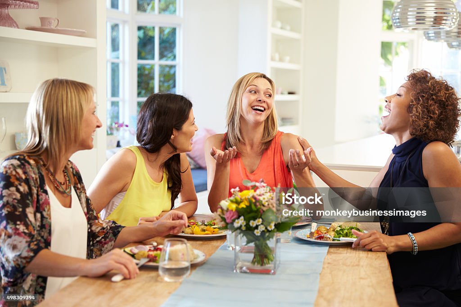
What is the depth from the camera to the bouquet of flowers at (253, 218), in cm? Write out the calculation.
Edge pixels: (222, 201), (272, 261)
Real size parallel to the image plane ≈ 22.6 cm
Size in the image = sqrt((272 - 222)^2 + (261 - 201)^2) = 78 px
Focal length ≈ 510 px
Distance from the camera = focal length * real size / size in the image = 510 * 22.6 / 78 = 147.8 cm
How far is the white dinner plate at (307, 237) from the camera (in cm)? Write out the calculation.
Edge pixels: (296, 231), (352, 242)
Real size parallel to the image plane ≈ 21.1 cm
Size in the image = sqrt((352 - 296)^2 + (242 - 231)^2) = 57 px
Distance from the camera = focal length * real size / size in the image = 510 * 21.1 / 57 = 188.8 cm
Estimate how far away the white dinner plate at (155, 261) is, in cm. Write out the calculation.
Edge pixels: (128, 254), (205, 254)
Real size parallel to the image plane ≈ 24.0 cm
Size in the image = 205 - 128 = 77 px
Distance from the camera = focal length * real size / size in the image = 510 * 24.0 / 77 = 159.0 cm
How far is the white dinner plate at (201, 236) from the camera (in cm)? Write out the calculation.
Edge pixels: (177, 235), (226, 233)
Real size parallel to the image plane ≈ 18.2 cm
Size in the image = sqrt((226 - 177)^2 + (235 - 233)^2) = 49 px
Distance from the camera = focal length * real size / size in the image = 510 * 18.2 / 49 = 189.4 cm
